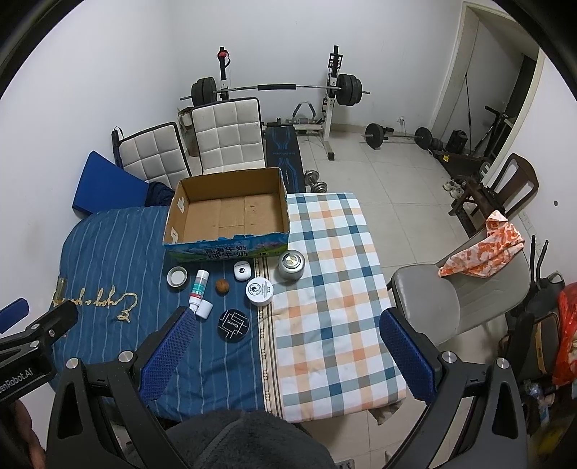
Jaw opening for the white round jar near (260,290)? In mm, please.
65
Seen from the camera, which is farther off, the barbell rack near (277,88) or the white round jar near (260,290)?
barbell rack
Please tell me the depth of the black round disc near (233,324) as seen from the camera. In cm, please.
47.2
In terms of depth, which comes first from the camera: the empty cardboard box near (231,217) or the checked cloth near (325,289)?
checked cloth
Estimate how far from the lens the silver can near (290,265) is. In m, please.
0.535
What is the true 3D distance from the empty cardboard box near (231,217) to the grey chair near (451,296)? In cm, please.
99.5
